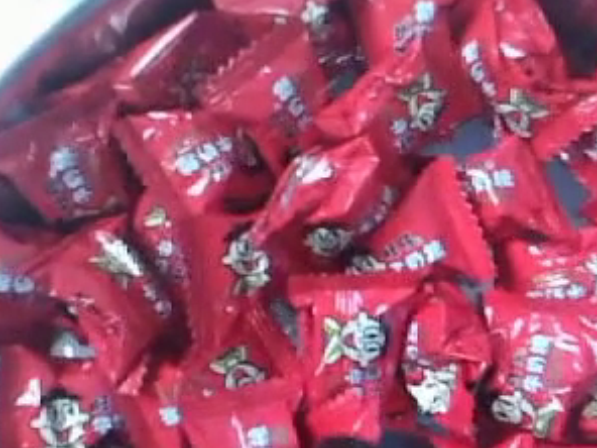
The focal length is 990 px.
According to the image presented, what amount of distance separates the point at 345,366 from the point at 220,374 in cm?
2.9

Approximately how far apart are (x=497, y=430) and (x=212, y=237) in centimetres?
7.9

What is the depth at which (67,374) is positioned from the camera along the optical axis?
9.07 inches

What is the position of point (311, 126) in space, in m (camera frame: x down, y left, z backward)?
(-0.022, -0.003, -0.225)

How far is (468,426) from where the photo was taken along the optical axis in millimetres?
220

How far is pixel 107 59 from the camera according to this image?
231mm

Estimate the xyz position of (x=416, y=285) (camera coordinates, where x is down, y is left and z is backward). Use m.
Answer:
(0.014, -0.027, -0.223)

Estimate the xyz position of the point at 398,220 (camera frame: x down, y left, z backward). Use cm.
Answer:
(-0.1, -2.3, -22.6)

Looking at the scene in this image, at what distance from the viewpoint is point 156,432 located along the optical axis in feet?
0.736

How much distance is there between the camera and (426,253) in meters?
0.224

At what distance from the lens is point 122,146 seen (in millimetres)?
225

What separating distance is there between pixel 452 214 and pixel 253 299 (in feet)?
0.163

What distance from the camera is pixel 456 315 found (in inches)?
8.68

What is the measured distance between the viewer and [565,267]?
0.733 feet

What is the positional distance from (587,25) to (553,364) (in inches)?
3.10

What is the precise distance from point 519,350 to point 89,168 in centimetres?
10.5

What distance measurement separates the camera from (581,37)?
0.229 metres

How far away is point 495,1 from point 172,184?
0.278 feet
